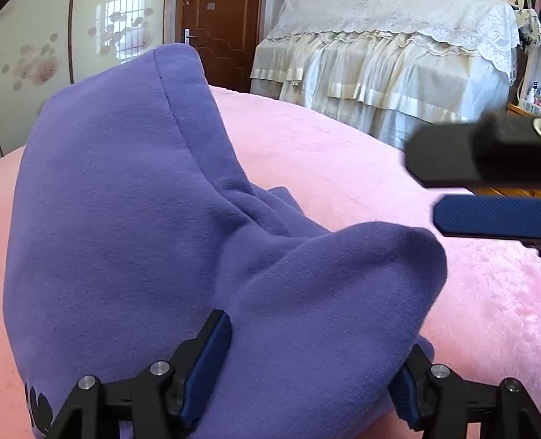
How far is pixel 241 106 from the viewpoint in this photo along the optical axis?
0.761 meters

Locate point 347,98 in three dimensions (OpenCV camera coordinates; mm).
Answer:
(327, -549, 1084)

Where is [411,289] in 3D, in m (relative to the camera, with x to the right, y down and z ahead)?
(0.049, 0.023, 0.082)

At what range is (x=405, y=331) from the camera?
76 millimetres

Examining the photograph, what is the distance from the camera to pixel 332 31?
1.115 metres

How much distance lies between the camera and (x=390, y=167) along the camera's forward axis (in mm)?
452

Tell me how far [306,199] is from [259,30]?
2.769 m

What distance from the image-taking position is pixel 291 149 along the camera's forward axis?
1.597 ft

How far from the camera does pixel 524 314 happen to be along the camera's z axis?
19.1cm

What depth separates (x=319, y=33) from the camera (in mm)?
1177

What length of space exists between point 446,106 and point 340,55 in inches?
22.10

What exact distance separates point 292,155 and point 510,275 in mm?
398

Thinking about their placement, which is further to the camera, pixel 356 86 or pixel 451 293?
pixel 356 86

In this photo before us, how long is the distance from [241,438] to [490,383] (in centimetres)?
23.3

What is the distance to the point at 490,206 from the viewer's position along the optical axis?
77 mm

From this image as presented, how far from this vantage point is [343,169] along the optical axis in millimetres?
429

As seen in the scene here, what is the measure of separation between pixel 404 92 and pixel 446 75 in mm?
190

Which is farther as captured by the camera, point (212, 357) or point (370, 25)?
point (370, 25)

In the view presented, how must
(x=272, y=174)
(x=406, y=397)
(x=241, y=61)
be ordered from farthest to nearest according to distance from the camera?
(x=241, y=61) > (x=272, y=174) > (x=406, y=397)

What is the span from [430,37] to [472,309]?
3.531 feet

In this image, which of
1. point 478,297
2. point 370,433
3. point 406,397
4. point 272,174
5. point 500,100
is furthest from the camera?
point 500,100

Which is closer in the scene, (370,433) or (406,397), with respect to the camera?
(406,397)

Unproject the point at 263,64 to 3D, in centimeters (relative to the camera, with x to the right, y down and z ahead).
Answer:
(-6.9, -101.8, 155.0)
